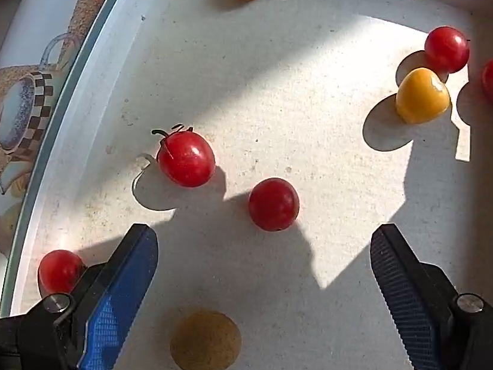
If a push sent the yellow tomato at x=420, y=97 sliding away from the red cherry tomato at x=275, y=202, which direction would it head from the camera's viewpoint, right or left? right
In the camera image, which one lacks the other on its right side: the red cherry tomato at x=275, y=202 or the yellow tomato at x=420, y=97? the yellow tomato
